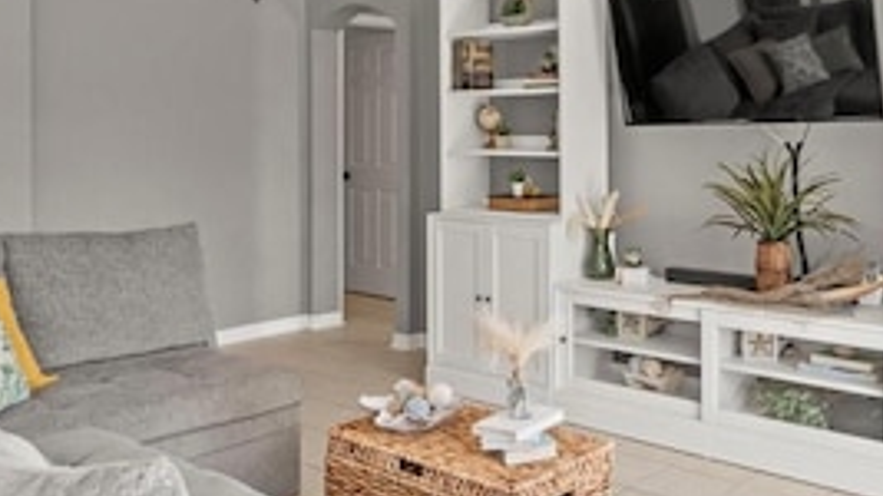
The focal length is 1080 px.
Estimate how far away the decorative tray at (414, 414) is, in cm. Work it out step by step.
Edge pixels: (366, 414), (457, 409)
Physical size ≈ 26.0 cm
Apparent size = √((457 - 366)² + (414 - 409)²) = 91 px
Distance from the camera = focal length · physical size / apparent size = 1080 · 26.0 / 91 = 308.6 cm
